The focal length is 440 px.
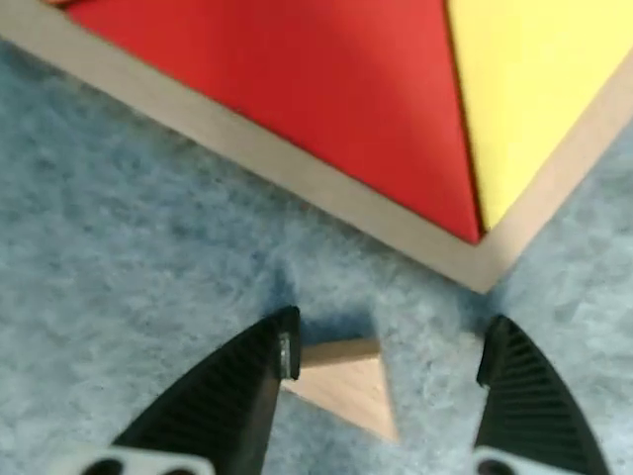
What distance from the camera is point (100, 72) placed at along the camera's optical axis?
0.089 meters

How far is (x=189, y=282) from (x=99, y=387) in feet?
0.152

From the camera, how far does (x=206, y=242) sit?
11.2cm

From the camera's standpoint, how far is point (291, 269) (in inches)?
4.51

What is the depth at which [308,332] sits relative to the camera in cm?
12.2

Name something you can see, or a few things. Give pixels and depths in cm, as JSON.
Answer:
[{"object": "tray", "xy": [298, 173], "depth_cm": 9.6}, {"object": "plain wooden triangle", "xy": [346, 380], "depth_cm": 12.1}]

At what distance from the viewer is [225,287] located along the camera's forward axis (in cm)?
11.7

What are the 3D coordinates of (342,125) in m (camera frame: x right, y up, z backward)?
(0.003, 0.023, -0.091)

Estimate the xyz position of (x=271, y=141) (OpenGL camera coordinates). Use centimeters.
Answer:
(-1.2, 2.0, -9.3)

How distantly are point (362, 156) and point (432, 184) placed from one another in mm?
16

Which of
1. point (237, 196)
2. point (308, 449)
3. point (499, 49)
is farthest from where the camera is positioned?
point (308, 449)

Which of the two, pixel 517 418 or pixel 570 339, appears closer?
pixel 517 418

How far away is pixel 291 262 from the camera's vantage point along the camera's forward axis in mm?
114

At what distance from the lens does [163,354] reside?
12.5 centimetres

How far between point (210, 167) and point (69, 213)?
37 mm

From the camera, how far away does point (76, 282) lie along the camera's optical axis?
0.384ft

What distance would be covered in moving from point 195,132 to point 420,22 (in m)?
0.049

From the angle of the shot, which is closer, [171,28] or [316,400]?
[171,28]
